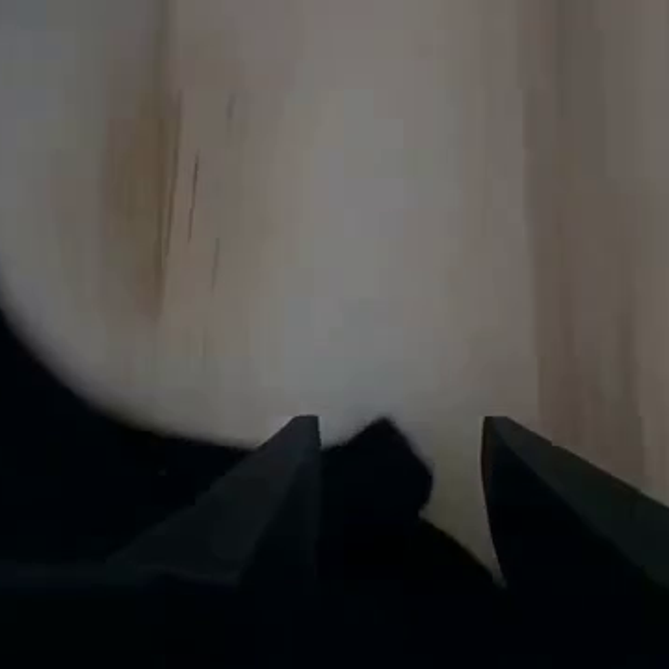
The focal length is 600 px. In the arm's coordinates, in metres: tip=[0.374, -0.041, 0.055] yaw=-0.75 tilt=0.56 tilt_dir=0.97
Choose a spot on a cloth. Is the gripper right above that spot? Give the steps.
Cloth: pixel (378, 463)
Spot straight below the gripper: (404, 446)
Offset right in the image ≈ -0.008 m
Offset up in the image ≈ -0.005 m
Image right, in the arm's axes = (cos(yaw), sin(yaw)) = (cos(-0.75), sin(-0.75)) = (0.732, -0.682)
Image up, in the arm's axes = (-sin(yaw), cos(yaw)) = (0.682, 0.732)
Move = offset right × image right + offset up × image up = -0.008 × (0.732, -0.682) + (-0.005) × (0.682, 0.732) = (-0.009, 0.002) m
Target = tip + move = (0.374, -0.041) + (-0.009, 0.002) = (0.365, -0.039) m
Distance to move = √((-0.009)² + 0.002²) = 0.009 m
Lined up (within 0.02 m)? 0.009 < 0.02, so yes
